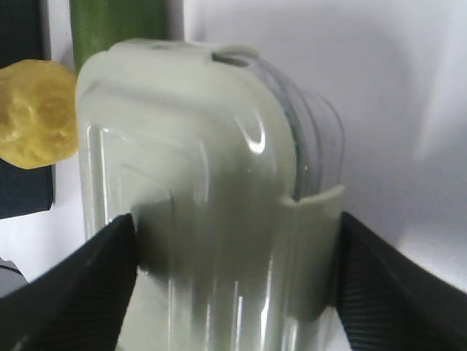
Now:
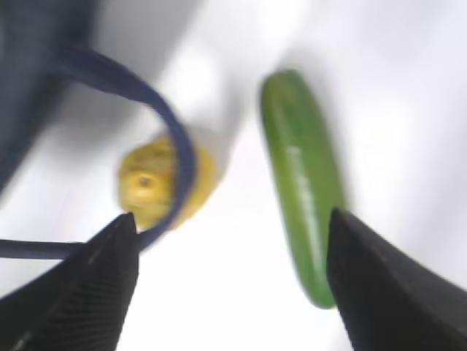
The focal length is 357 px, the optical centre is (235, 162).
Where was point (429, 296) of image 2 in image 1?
on the gripper
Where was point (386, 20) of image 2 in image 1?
out of view
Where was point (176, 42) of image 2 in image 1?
out of view
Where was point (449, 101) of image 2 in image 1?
out of view
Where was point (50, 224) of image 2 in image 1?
out of view
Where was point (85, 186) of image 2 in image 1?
out of view
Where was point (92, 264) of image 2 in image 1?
on the gripper
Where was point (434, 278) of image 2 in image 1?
on the gripper
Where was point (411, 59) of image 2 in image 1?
out of view
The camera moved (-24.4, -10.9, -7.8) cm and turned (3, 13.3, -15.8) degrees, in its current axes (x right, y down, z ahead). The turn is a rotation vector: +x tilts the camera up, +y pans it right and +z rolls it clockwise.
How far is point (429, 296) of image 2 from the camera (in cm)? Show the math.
In image 1: it moves with the camera, so can't triangulate
Estimated depth: about 7.2 cm
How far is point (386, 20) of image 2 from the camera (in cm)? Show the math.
In image 1: out of view, so can't triangulate
Estimated depth: about 28.4 cm
